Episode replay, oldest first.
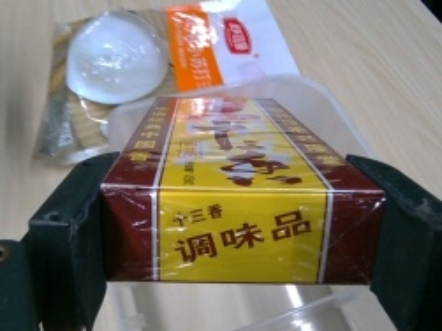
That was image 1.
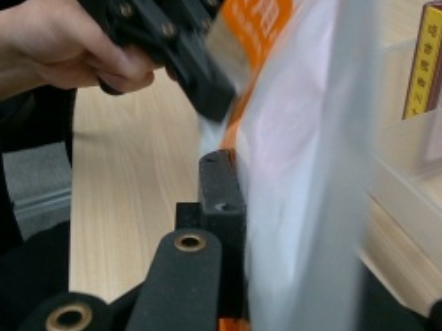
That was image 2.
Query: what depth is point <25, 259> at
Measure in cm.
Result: 36.4 centimetres.
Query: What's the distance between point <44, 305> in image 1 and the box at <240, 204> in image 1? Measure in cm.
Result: 4.0 centimetres.
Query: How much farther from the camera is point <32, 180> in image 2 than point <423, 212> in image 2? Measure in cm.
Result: 116.7 centimetres.
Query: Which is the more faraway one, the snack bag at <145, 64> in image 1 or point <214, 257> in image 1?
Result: The snack bag at <145, 64> in image 1.
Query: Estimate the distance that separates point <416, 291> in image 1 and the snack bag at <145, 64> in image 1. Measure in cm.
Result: 27.8 centimetres.
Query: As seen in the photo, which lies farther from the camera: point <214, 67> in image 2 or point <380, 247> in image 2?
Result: Point <380, 247> in image 2.
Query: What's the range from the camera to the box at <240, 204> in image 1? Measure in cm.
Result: 7.4 centimetres.
